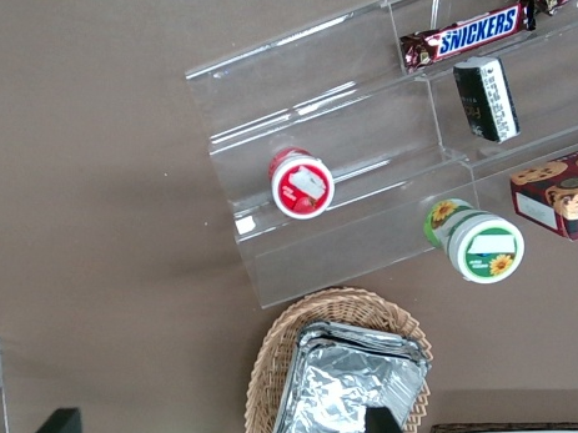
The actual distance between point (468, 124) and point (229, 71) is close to 0.266 m.
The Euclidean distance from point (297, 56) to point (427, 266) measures 0.303 m.
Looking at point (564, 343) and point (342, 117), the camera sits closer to point (342, 117).
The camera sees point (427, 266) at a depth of 0.638 m.
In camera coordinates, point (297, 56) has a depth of 0.554 m.
